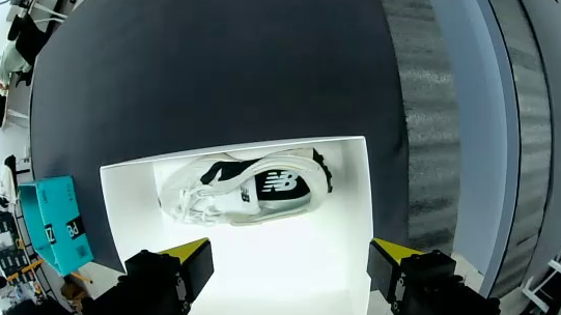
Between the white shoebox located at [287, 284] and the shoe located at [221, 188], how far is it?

24.0 centimetres

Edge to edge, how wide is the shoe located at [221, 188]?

8.9 centimetres

